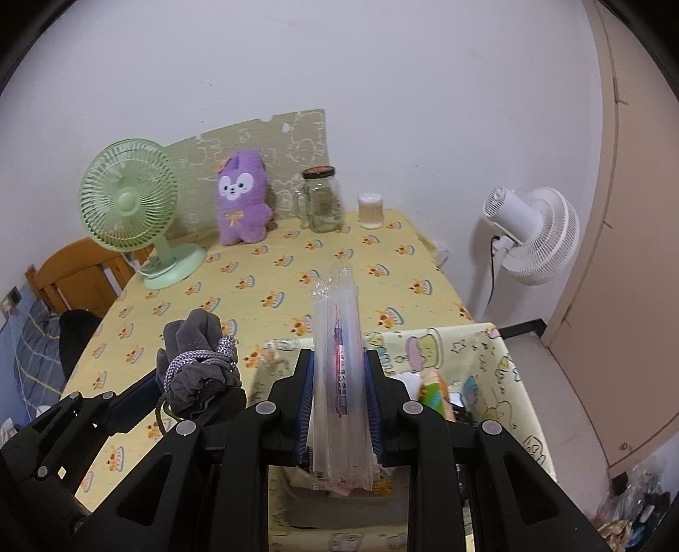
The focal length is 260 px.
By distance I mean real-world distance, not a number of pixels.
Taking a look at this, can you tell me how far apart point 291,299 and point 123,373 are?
30.9cm

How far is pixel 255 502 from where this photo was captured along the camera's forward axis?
4.2cm

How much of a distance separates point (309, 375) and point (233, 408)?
4.6 centimetres

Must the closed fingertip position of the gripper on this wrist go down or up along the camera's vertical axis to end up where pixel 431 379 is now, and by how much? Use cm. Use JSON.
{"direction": "down", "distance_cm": 3.9}

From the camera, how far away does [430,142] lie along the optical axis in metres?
0.565

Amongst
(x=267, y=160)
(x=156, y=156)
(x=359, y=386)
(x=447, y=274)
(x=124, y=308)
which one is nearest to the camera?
(x=359, y=386)

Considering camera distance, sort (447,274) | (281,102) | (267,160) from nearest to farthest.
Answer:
(281,102) < (267,160) < (447,274)

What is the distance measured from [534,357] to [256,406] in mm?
1401

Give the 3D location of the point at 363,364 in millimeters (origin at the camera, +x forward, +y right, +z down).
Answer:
(103, 10, 29)

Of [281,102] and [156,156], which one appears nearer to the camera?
[156,156]

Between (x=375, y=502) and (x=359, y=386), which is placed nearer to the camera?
(x=359, y=386)

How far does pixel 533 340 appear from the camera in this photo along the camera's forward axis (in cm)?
108.1

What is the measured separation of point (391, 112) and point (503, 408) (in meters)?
0.637

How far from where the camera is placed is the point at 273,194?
624mm

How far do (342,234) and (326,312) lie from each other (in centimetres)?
46.2

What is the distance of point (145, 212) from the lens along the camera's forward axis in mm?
358

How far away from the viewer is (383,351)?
0.668 ft

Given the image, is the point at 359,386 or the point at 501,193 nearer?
the point at 359,386

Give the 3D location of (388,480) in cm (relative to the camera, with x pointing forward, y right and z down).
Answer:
(16.1, 3.9, 14.5)

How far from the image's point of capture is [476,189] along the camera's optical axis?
0.648 metres

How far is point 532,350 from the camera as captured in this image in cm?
104.0

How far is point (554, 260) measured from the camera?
1.501 ft

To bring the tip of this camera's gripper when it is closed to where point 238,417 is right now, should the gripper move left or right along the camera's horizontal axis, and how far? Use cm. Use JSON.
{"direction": "left", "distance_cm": 3.2}

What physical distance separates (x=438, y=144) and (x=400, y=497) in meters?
0.721

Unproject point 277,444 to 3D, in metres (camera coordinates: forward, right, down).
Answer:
(0.066, -0.018, 0.045)

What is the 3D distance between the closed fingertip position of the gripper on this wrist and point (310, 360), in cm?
2.5

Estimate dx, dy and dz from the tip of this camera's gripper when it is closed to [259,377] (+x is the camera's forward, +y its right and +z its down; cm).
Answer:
(4.8, -5.8, 2.5)
